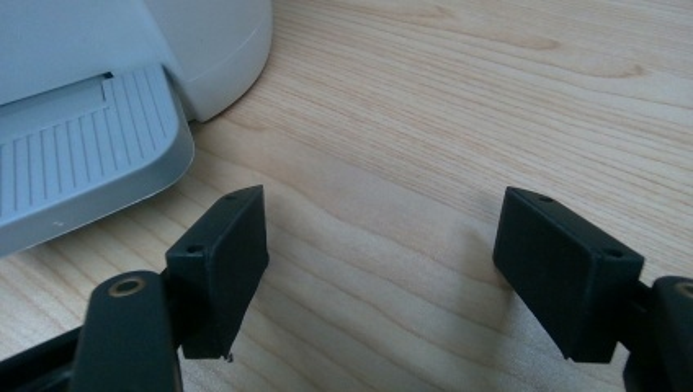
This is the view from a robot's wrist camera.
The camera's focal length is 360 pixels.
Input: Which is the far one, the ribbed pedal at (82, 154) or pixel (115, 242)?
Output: pixel (115, 242)
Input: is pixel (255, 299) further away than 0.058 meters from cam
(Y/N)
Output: Y
